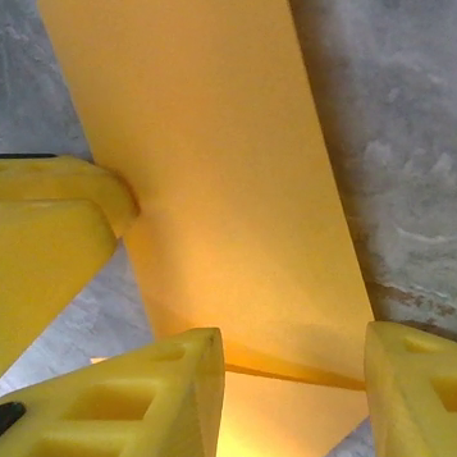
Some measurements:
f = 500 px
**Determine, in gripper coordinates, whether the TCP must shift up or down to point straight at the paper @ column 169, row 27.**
up

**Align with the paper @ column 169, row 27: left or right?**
left

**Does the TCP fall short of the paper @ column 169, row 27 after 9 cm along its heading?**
no

